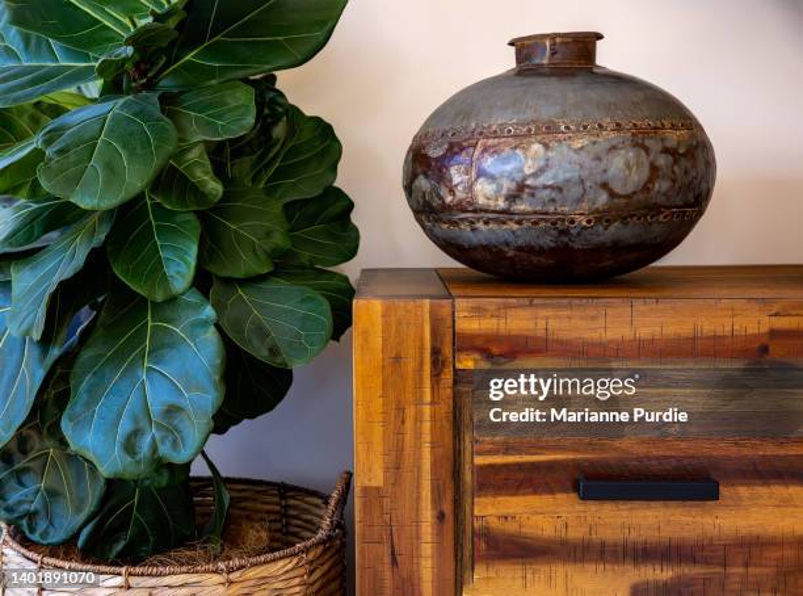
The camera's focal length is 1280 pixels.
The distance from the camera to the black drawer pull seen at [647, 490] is 51.2 in.
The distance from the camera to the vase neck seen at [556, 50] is 57.1 in.
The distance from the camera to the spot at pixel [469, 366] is 51.6 in.
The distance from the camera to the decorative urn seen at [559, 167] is 53.1 in.
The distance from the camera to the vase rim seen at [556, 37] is 56.9 in.
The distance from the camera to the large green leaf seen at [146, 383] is 53.8 in.
